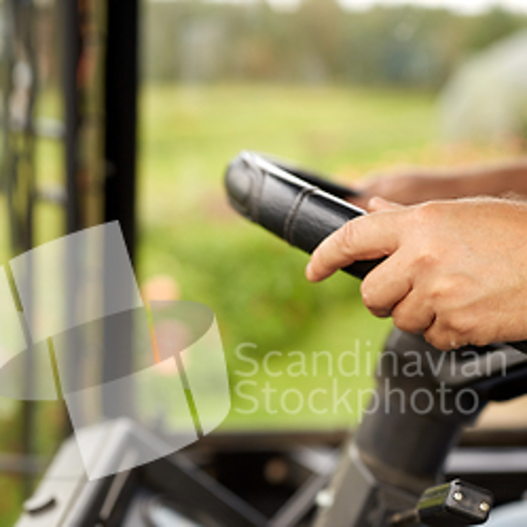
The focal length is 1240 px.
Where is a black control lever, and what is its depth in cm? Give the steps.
Pixel: (449, 506)
Opposite edges: (390, 519), (492, 498)
Apparent span = sqrt((492 - 390)^2 + (519 - 498)^2) = 104 px
Physical span: about 7.0 cm
Depth = focal length * physical span / apparent span = 1240 * 7.0 / 104 = 83.5 cm
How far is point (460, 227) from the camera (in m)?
0.83
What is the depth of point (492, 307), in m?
0.82
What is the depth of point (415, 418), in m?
0.97
